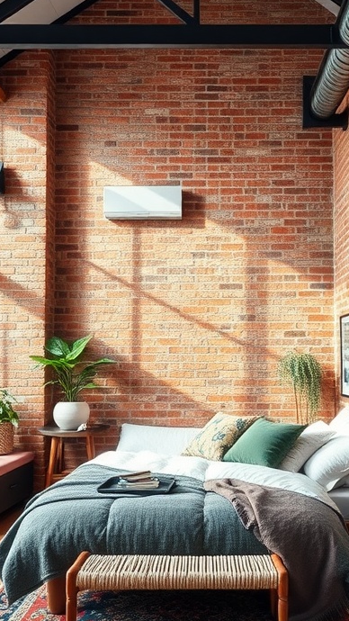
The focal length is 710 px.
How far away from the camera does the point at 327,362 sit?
20.0 feet

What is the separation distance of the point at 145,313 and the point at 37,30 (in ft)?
8.44

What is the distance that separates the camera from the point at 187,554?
328 cm

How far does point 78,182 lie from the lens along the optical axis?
20.7ft

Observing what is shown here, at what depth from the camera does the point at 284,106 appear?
6206 mm

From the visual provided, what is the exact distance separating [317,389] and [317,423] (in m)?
0.75

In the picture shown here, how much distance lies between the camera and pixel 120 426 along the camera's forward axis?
615 centimetres

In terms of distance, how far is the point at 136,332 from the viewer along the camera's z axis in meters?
6.17

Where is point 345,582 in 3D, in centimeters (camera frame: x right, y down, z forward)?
(78, 124, 323)

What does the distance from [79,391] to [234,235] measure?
189 cm

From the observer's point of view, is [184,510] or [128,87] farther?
[128,87]

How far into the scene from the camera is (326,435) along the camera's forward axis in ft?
15.6

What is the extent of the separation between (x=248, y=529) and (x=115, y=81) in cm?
437

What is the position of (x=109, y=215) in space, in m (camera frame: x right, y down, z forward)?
(-0.56, -0.82, 6.14)

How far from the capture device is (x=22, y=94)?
6069mm

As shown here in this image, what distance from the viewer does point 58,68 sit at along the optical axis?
20.9 ft

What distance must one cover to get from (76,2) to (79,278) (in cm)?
236

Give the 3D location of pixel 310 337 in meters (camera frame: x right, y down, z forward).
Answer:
(1.17, 0.23, 6.12)

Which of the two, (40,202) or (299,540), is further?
(40,202)

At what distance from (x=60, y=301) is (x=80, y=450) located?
130cm

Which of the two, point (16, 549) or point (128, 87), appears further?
point (128, 87)
